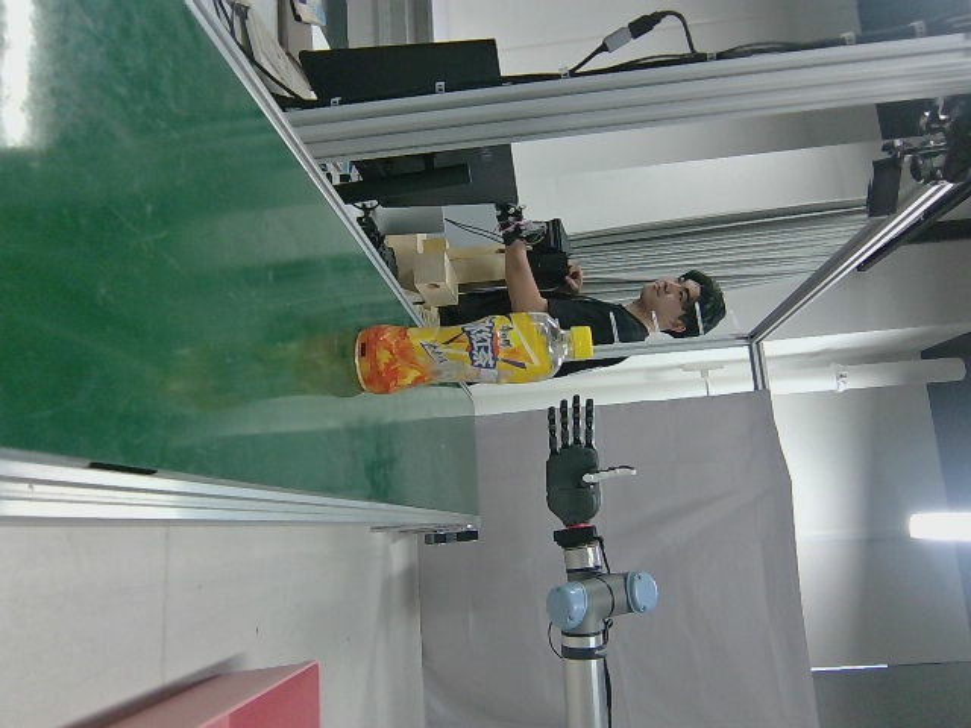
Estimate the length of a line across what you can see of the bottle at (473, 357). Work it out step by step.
Real span ≈ 5.7 cm
Endpoints: (471, 324), (476, 381)
Span in the image = √((476 − 471)² + (381 − 324)²) = 57 px
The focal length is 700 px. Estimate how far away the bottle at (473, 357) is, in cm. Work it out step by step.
Distance = focal length × real span / span in the image = 700 × 5.7 / 57 = 70.0 cm
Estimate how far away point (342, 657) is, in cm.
114.8
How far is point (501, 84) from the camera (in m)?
0.712
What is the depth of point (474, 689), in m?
1.715
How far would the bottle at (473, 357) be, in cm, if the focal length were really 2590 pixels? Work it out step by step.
Distance = focal length × real span / span in the image = 2590 × 5.7 / 57 = 259.0 cm
